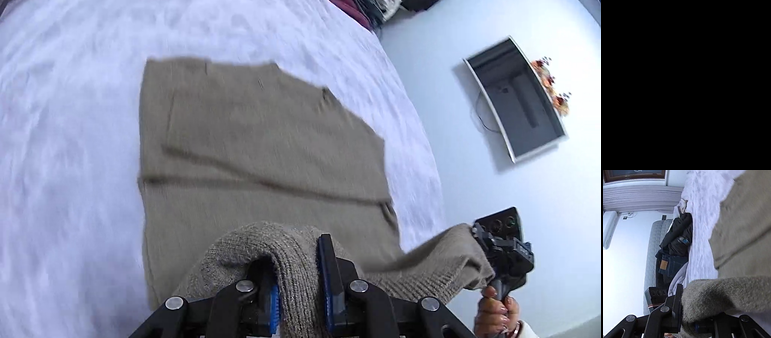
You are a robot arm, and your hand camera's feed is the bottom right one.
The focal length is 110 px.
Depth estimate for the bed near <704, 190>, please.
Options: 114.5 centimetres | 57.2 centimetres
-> 57.2 centimetres
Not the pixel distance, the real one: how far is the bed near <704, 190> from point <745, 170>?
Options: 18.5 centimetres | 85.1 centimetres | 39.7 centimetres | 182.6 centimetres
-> 39.7 centimetres
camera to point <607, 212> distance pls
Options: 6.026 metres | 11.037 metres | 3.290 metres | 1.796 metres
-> 1.796 metres
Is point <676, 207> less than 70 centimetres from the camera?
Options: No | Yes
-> No
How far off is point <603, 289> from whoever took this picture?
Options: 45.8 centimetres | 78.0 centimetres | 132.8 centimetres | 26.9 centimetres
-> 132.8 centimetres
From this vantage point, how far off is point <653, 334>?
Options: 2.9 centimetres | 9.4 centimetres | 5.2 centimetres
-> 5.2 centimetres
